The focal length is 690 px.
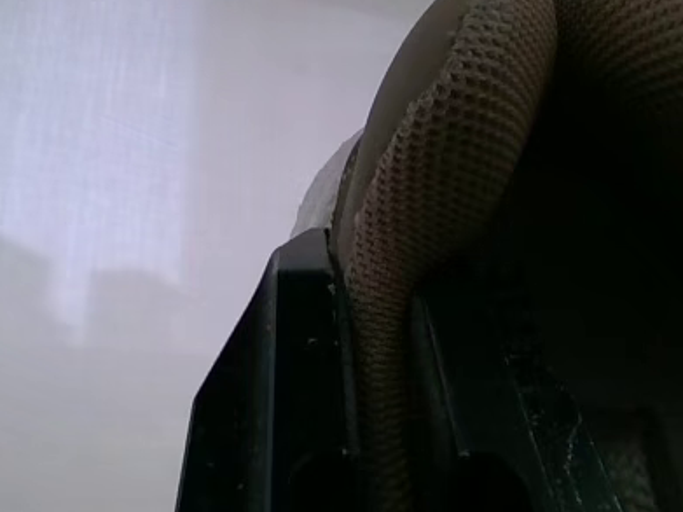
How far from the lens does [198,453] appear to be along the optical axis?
0.063 metres

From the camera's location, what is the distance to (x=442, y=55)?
0.066 meters

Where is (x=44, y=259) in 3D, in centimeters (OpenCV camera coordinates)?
(-22.7, 0.3, 51.2)

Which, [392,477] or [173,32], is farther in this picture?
[173,32]

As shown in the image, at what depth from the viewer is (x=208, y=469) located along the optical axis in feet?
0.203

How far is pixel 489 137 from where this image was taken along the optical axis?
0.068 meters

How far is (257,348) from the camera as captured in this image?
0.228ft

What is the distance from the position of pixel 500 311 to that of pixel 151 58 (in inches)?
21.01

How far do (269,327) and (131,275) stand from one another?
493 mm

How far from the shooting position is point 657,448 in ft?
0.326

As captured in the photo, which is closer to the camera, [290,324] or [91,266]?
[290,324]

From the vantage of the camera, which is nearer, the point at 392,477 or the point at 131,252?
the point at 392,477

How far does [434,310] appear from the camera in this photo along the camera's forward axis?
7.1cm

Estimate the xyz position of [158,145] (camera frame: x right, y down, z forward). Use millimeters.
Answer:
(-150, -90, 548)

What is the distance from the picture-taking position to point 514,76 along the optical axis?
6.8 cm

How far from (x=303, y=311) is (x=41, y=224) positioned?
19.42 inches

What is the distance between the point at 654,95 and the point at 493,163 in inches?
0.84

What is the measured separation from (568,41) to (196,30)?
1.779ft

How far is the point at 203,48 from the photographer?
56.7 centimetres

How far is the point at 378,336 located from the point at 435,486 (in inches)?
0.62

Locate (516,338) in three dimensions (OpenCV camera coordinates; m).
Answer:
(0.017, 0.008, 0.070)
